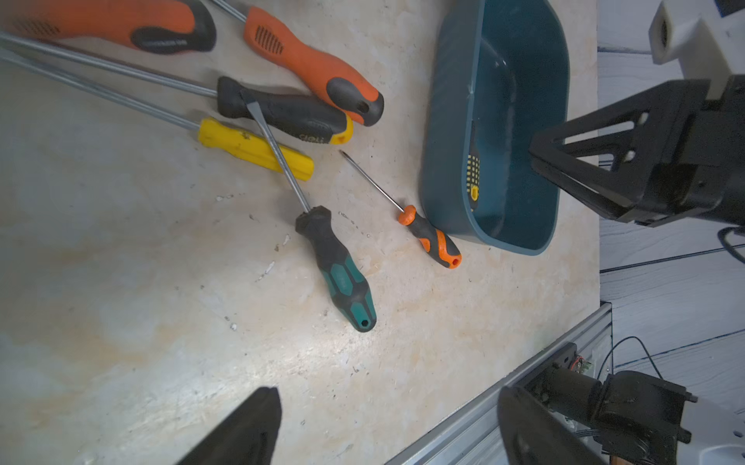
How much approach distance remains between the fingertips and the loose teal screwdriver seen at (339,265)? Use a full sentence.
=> Only counting the approach direction, the loose teal screwdriver seen at (339,265) is forward of the fingertip plane by 3.8 in.
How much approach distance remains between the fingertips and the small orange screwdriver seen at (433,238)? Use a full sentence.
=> Only counting the approach direction, the small orange screwdriver seen at (433,238) is forward of the fingertip plane by 6.2 in.
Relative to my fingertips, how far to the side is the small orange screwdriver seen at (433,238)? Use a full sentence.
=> The TCP must translate sideways to align with the small orange screwdriver seen at (433,238), by 2.0 in to the right.
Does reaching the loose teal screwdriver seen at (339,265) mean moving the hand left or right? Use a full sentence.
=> With respect to the fingers, the loose teal screwdriver seen at (339,265) is located on the left.
